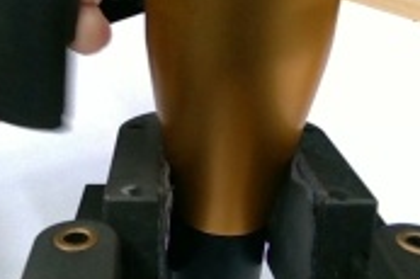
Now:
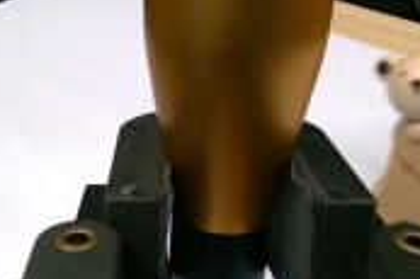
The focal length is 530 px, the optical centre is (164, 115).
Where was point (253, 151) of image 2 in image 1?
on the gripper
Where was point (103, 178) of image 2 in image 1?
hidden
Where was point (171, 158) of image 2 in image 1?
on the gripper
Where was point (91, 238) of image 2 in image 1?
on the gripper
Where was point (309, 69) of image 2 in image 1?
on the gripper
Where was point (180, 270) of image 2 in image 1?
on the gripper
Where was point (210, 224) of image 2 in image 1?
moved
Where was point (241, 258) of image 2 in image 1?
on the gripper
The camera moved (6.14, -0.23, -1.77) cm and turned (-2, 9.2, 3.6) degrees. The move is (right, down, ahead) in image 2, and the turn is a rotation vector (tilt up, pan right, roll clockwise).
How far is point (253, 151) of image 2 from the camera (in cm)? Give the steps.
Same point in image 1: it moves with the camera, so can't triangulate
Depth by eye ≈ 7.9 cm
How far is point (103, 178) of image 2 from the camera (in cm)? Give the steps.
Same point in image 1: hidden, so can't triangulate
Depth by eye ≈ 30.4 cm
